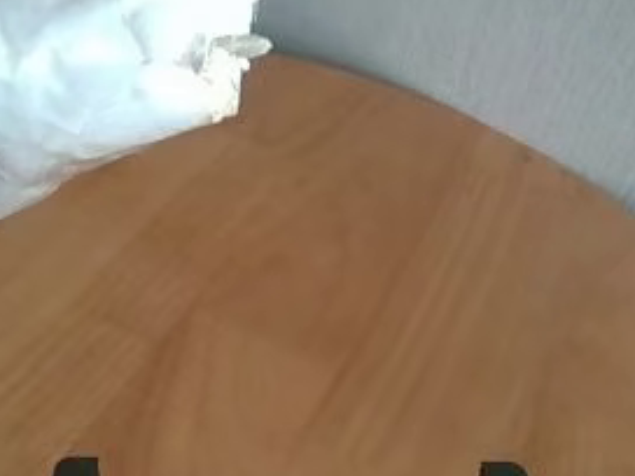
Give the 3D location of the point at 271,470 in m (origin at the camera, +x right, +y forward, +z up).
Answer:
(-0.018, 0.362, -0.091)

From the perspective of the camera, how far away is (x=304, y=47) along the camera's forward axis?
25.54 inches

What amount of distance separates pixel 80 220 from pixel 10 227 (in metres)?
0.035

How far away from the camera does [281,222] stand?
18.90 inches

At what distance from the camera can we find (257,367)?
1.315 feet

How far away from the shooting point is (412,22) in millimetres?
588

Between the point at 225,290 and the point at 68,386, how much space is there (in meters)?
0.092

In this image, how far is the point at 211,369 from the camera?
1.299 ft

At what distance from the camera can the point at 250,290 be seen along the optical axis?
0.438m

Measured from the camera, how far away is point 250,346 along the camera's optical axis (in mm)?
410

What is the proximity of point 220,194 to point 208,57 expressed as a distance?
0.334 meters

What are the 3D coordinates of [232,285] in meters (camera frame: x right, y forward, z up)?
(-0.041, 0.438, -0.023)

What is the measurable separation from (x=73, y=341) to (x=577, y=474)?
218 millimetres

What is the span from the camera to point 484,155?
560 millimetres

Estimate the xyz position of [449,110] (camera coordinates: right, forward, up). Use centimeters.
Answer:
(8.2, 59.5, 8.0)

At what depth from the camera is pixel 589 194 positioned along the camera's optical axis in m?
0.547

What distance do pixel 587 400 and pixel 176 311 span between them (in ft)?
0.615

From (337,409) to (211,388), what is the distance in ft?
0.177
